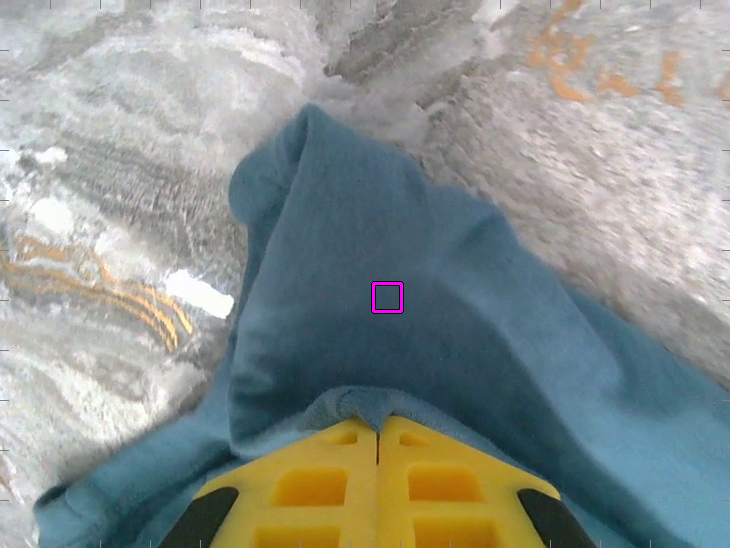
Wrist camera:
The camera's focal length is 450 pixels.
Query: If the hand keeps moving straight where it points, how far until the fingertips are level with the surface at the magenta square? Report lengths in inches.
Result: The surface at the magenta square: 1.1 in.
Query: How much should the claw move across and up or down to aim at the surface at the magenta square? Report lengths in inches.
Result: About 0.1 in right and 0.8 in up.
